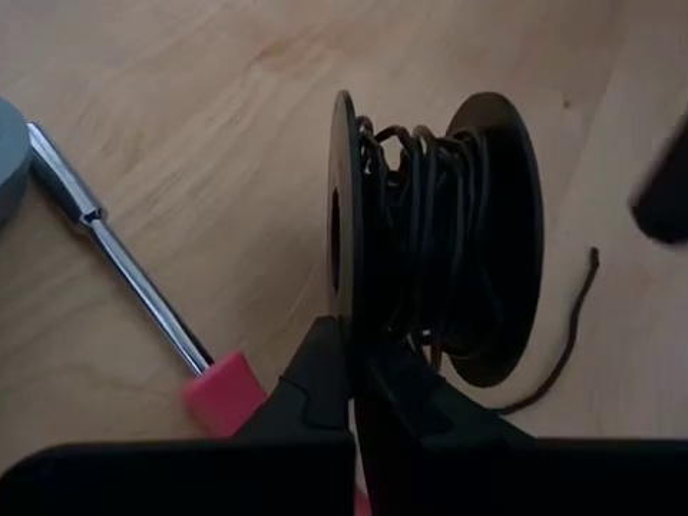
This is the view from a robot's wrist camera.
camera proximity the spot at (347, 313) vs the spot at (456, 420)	The spot at (456, 420).
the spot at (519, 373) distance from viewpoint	0.161 metres.
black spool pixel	(432, 235)
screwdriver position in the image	(139, 288)
